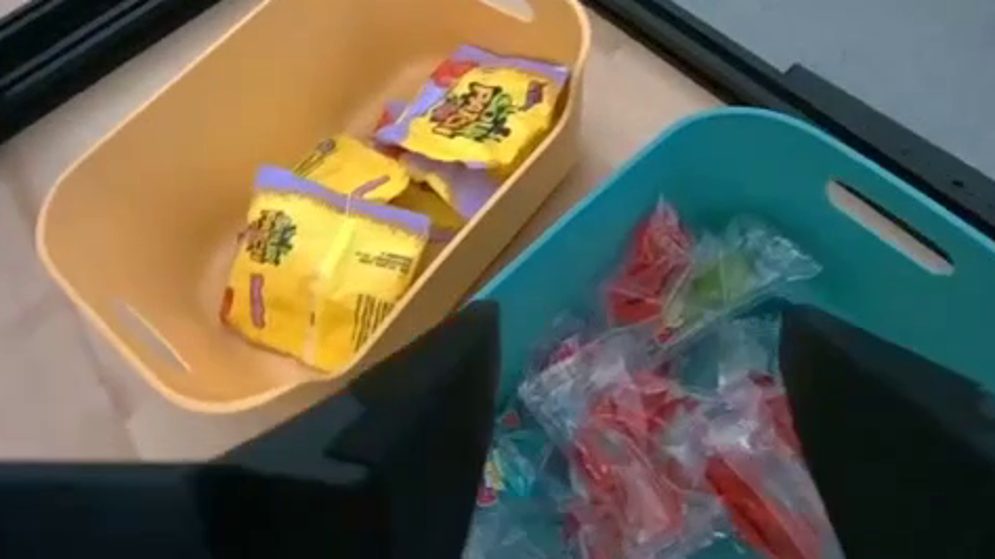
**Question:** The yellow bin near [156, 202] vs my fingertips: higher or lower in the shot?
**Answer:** higher

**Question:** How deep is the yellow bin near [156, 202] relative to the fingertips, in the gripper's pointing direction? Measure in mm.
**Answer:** roughly 176 mm

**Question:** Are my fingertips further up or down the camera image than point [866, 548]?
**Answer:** up

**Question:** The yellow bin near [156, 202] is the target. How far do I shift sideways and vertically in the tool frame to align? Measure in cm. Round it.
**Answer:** 19 cm left; 4 cm down

